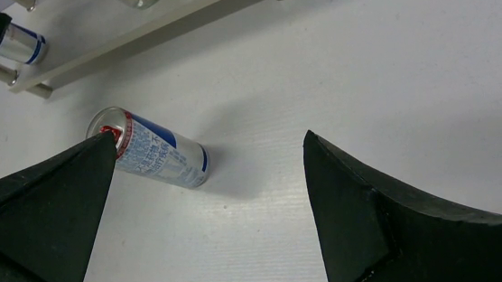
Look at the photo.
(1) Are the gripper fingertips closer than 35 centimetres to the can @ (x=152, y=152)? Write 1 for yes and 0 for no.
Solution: 1
